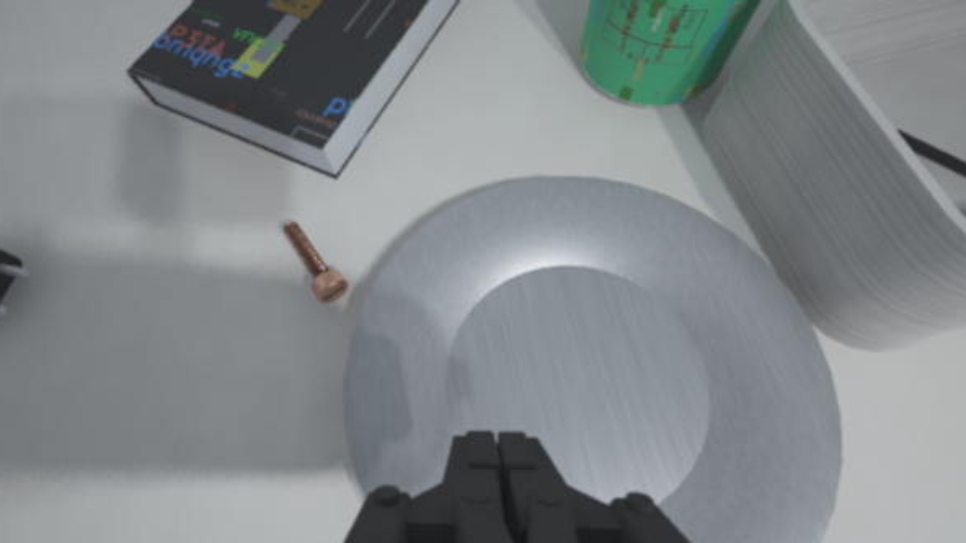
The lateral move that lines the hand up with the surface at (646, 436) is 64 mm right.
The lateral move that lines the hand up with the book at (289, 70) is 95 mm left.
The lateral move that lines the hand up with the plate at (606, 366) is 52 mm right.
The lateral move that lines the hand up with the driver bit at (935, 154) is 210 mm right.
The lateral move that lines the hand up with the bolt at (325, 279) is 66 mm left.
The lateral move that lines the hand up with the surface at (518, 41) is 26 mm right.
